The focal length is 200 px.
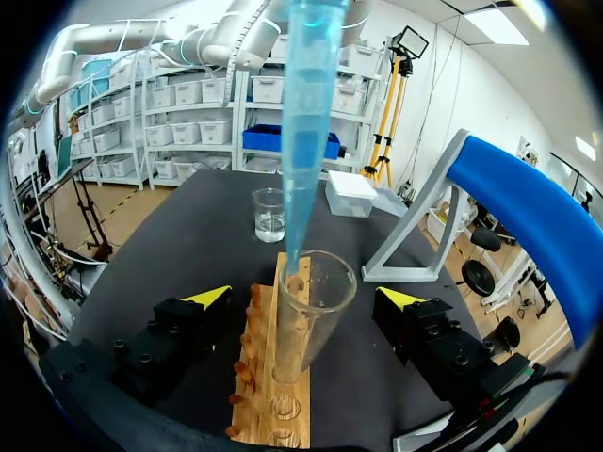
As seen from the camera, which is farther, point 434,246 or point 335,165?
point 335,165

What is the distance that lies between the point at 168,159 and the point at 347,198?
2302 mm

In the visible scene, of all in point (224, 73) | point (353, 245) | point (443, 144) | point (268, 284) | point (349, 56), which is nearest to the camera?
point (268, 284)

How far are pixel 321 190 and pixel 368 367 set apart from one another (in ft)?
1.57

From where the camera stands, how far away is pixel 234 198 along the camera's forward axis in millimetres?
480

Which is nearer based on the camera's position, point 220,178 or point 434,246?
point 220,178

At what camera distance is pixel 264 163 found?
2.00 m

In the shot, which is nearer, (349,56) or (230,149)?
(349,56)

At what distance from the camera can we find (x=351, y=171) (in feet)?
7.10

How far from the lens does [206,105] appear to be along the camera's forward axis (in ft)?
4.63

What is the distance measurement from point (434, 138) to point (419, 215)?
258.1cm

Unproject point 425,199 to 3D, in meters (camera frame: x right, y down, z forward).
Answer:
(0.159, -0.028, 0.229)

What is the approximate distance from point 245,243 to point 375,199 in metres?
0.32

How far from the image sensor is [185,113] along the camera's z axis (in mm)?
1785

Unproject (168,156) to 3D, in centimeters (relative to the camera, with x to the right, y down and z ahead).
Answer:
(-170.4, -78.7, 194.4)

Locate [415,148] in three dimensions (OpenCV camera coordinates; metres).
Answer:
(1.374, -0.905, 2.113)

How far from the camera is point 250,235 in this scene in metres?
0.37

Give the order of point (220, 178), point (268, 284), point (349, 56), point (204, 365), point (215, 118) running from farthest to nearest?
point (215, 118)
point (349, 56)
point (220, 178)
point (268, 284)
point (204, 365)

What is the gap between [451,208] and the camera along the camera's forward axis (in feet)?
0.81

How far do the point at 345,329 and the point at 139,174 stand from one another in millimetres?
2663

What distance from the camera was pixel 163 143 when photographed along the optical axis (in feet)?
5.19

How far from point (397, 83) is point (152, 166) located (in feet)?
9.90

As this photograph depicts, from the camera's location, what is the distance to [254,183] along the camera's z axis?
564 millimetres
